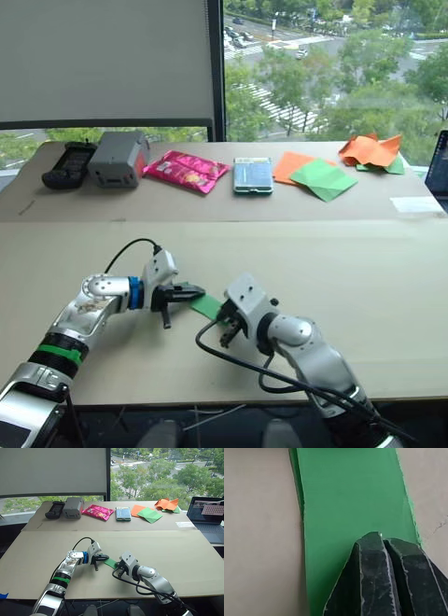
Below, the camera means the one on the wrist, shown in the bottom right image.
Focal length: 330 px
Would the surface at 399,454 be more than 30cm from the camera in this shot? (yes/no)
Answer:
no
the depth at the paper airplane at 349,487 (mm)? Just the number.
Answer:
115
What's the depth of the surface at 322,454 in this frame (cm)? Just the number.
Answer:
12
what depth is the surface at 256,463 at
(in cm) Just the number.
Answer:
12
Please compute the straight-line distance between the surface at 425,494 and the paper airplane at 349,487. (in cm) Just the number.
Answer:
3
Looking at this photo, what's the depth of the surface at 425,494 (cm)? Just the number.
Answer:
11
